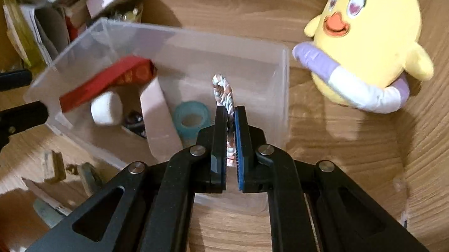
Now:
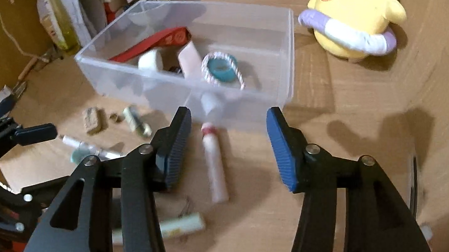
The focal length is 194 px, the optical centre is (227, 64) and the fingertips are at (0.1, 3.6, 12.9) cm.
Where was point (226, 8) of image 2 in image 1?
[202, 38]
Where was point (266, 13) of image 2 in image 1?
[252, 48]
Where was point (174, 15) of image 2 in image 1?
[139, 40]
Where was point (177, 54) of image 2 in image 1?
[139, 93]
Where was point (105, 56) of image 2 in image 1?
[58, 92]
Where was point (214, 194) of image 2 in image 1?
out of view
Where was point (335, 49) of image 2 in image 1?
[337, 98]
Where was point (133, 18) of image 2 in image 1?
[96, 37]
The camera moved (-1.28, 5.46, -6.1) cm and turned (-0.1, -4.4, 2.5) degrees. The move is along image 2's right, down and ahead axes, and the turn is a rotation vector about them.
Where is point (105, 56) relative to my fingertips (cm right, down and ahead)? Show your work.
In image 1: (58, 92)
Lens distortion: too large to triangulate
Estimated depth ≈ 24.5 cm
Right of the camera ≈ -17.9 cm
Down from the camera ≈ -1.1 cm
Offset = (right, down, depth) - fingertips = (-17.9, -1.1, 24.5) - (0.1, 3.6, 12.9) = (-18.0, -4.7, 11.6) cm
Between the fingers? no
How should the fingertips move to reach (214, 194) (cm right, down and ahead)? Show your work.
In image 1: out of view, so can't triangulate
Estimated depth ≈ 14.2 cm
Right of the camera ≈ -1.1 cm
Down from the camera ≈ 11.4 cm
Offset = (right, down, depth) - fingertips = (-1.1, 11.4, 14.2) - (0.1, 3.6, 12.9) = (-1.2, 7.8, 1.3) cm
Between the fingers? no
